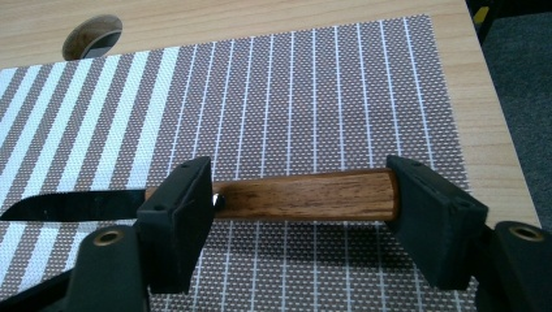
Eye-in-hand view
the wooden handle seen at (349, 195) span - 0.06 m
